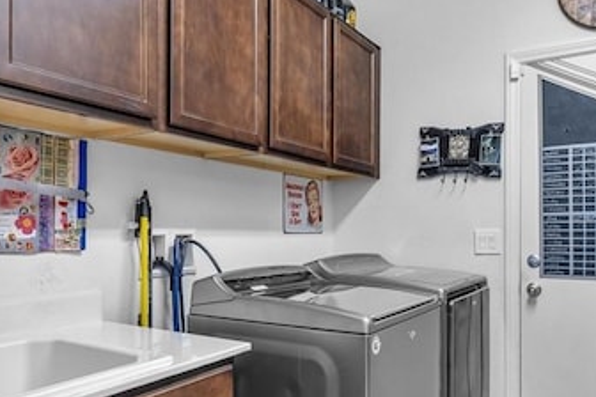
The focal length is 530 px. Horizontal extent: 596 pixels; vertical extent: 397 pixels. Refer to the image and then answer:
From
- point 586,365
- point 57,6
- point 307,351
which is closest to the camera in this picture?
point 57,6

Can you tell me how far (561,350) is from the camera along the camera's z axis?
252 centimetres

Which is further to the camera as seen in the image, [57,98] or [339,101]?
[339,101]

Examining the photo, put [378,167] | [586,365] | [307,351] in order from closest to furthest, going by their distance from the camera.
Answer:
[307,351] → [586,365] → [378,167]

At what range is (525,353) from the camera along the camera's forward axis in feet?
8.55

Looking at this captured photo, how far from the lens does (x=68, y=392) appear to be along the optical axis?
101 cm

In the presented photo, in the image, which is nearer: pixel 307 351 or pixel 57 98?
pixel 57 98

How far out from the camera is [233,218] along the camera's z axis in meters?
2.42

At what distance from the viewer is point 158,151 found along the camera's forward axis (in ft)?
6.74

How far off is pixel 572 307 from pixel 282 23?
6.16 ft

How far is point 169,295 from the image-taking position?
2022 millimetres

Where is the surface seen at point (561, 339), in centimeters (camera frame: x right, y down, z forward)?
(128, 69, 253)

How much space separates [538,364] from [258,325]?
1.61 m

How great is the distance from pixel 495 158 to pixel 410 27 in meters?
0.90

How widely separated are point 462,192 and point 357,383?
1563mm

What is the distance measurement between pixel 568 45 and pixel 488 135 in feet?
1.78

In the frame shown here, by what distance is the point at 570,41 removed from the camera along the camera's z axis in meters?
2.59

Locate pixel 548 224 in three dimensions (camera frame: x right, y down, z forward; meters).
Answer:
(1.24, 0.13, 2.60)

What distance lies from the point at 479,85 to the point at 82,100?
2093mm

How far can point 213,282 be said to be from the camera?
1913 mm

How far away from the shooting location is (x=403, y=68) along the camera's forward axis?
3.03m

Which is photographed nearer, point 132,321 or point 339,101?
point 132,321

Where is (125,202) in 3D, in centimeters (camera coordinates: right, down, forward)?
(-62, 2, 191)
